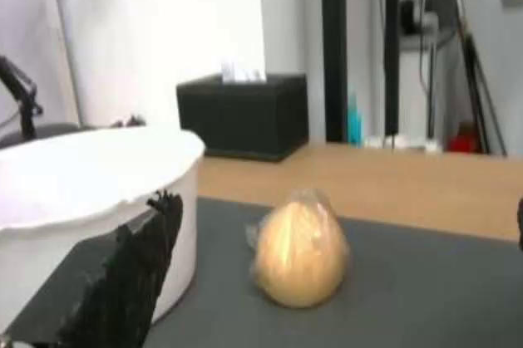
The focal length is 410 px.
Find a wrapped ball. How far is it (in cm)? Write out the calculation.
Location: (302, 258)
Edge pixels: (254, 274), (342, 231)
Size in pixels = √((342 - 254)² + (274 - 231)²) = 98 px
True size ≈ 7.9 cm
Distance = focal length × true size / size in pixels = 410 × 7.9 / 98 = 33.1 cm
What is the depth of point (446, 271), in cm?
36.9
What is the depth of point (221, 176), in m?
0.62
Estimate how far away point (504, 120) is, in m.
2.69
